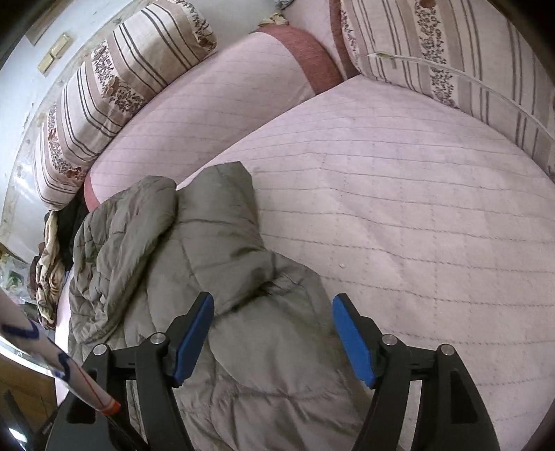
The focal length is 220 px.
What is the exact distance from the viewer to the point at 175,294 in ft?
0.563

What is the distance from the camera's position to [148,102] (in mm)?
422

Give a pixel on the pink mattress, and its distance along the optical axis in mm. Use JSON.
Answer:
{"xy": [416, 208], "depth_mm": 186}

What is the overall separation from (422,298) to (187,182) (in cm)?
47.6

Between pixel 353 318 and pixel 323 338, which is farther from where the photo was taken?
pixel 323 338

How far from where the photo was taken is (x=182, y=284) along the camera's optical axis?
0.174 meters

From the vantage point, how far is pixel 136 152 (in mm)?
420

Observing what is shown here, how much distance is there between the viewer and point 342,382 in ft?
0.328

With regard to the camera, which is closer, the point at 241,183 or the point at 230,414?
the point at 230,414

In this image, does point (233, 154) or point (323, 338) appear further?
point (233, 154)

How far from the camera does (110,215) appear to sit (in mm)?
256

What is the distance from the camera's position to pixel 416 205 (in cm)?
18.8

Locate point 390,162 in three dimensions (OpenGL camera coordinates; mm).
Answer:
(140, 79, -233)

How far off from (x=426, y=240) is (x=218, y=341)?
0.209m

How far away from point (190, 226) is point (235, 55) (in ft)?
1.449

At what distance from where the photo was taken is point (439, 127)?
0.229m

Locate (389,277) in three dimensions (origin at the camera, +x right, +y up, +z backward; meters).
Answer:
(0.096, -0.043, -0.164)

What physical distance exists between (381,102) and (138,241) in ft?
1.430
